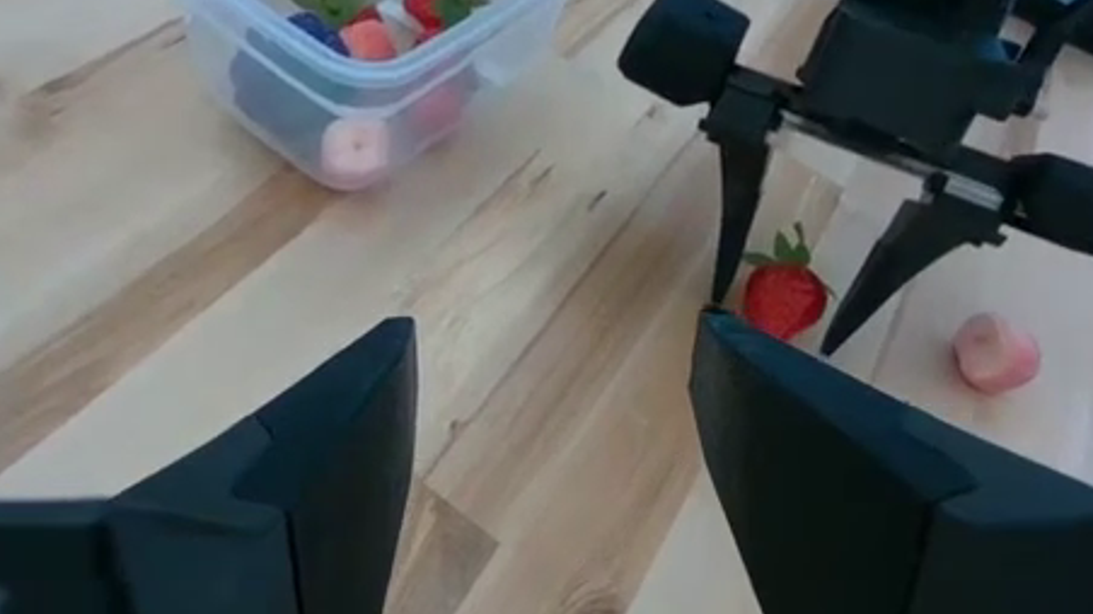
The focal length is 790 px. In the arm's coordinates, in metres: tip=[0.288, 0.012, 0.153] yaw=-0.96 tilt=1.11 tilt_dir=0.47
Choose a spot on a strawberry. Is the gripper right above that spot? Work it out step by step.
Strawberry: pixel (784, 291)
Spot straight below the gripper: below the image
Gap right in the image ≈ 0.152 m
Gap up in the image ≈ 0.129 m
Image right, in the arm's axes = (cos(yaw), sin(yaw)) = (cos(-0.96), sin(-0.96)) = (0.574, -0.819)
Image up, in the arm's axes = (-sin(yaw), cos(yaw)) = (0.819, 0.574)
Move = gap right × image right + gap up × image up = 0.152 × (0.574, -0.819) + 0.129 × (0.819, 0.574) = (0.193, -0.050) m
Target = tip + move = (0.288, 0.012) + (0.193, -0.050) = (0.481, -0.038) m
Length of the move = √(0.193² + (-0.050)²) = 0.199 m
Lined up (within 0.02 m)? 0.199 ≥ 0.02, so no
